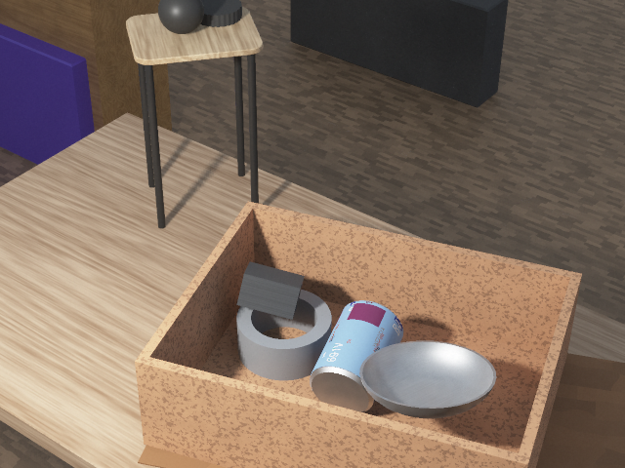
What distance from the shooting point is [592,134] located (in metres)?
3.023

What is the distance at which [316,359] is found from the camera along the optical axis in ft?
4.394

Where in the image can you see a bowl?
(428, 378)

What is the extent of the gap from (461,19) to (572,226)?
65.2 cm

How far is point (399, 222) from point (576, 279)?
140.8 centimetres

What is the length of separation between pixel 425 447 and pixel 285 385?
10.10 inches

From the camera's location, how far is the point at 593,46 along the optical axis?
3.409 m

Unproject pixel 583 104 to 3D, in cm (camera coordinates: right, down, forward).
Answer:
(72.0, -34.4, 314.2)

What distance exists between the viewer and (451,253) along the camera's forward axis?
4.409ft

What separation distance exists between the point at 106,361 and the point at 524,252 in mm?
1444

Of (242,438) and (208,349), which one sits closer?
(242,438)

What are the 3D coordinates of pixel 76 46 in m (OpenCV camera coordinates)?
(-0.525, -0.418, 2.632)

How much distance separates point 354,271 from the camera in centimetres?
140.9

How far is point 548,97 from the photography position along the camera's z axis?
10.397 ft

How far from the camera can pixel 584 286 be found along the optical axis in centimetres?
252.7

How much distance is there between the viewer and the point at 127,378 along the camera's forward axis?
1346mm

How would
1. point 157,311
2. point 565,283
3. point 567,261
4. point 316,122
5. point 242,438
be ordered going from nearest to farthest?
point 242,438
point 565,283
point 157,311
point 567,261
point 316,122

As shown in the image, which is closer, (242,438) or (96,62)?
(242,438)
